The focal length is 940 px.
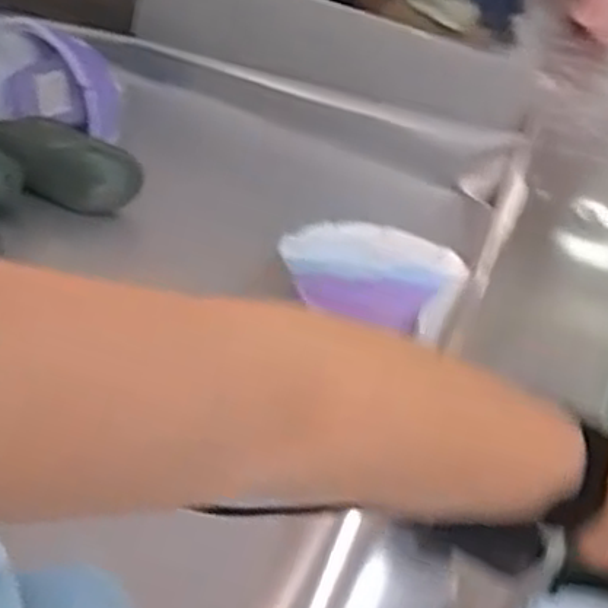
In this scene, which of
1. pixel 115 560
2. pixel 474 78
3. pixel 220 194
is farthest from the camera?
pixel 220 194

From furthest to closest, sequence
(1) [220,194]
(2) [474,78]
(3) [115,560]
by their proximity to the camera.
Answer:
(1) [220,194] → (2) [474,78] → (3) [115,560]

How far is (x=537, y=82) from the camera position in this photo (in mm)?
745

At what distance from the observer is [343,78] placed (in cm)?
81.5

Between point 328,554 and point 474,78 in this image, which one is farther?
point 474,78

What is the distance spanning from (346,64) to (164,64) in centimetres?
18.2

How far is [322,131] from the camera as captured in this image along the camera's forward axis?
83.2 centimetres

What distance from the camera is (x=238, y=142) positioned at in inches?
33.73

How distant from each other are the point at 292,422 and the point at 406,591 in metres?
0.19

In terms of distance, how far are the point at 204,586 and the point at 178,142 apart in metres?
0.49

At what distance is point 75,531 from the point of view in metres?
0.48

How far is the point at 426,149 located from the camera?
31.58 inches

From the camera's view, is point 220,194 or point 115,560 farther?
point 220,194

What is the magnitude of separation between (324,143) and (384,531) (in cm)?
42.8

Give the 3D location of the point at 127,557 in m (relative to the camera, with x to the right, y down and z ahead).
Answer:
(-0.090, 0.129, 0.485)

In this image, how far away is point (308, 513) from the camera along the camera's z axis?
47.7 cm

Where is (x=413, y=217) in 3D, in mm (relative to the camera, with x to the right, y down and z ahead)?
(93, -75, 811)

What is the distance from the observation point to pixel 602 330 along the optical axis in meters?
0.86

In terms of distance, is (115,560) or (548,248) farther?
(548,248)

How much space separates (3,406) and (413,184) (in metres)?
0.56

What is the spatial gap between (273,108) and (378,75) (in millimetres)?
103

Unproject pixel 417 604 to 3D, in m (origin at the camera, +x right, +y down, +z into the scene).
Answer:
(0.059, 0.157, 0.506)

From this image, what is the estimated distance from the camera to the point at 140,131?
0.88 meters
